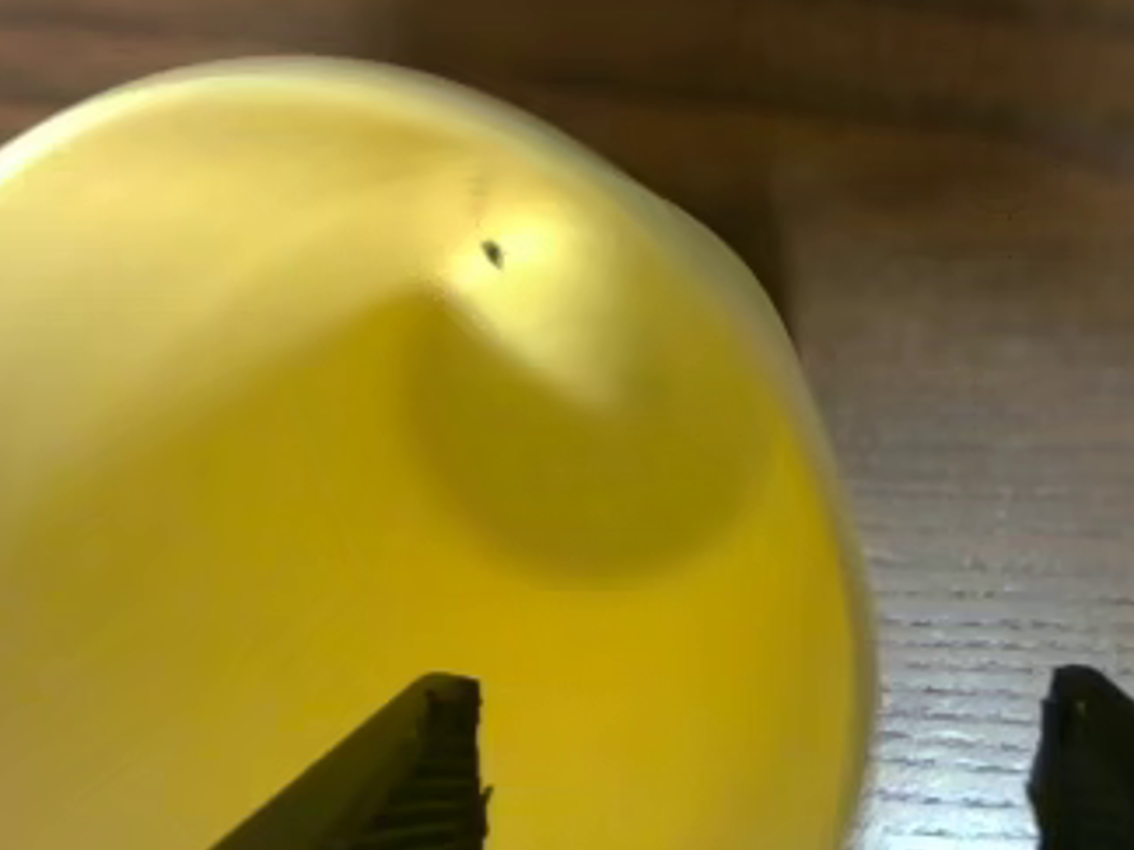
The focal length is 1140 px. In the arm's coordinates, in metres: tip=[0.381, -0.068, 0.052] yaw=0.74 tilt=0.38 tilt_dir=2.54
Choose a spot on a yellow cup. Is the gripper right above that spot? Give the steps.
Yellow cup: at (386, 425)
Where the gripper would land: (764, 542)
Gap right in the picture ≈ -0.049 m
Gap up in the picture ≈ 0.016 m
Picture right, in the arm's axes = (cos(yaw), sin(yaw)) = (cos(0.74), sin(0.74)) = (0.738, 0.674)
Picture up, in the arm's axes = (-sin(yaw), cos(yaw)) = (-0.674, 0.738)
Move = gap right × picture right + gap up × picture up = -0.049 × (0.738, 0.674) + 0.016 × (-0.674, 0.738) = (-0.047, -0.021) m
Goal = tip + move = (0.381, -0.068) + (-0.047, -0.021) = (0.334, -0.089) m
Distance to move = √((-0.047)² + (-0.021)²) = 0.051 m
Lined up (within 0.02 m)? 0.051 ≥ 0.02, so no
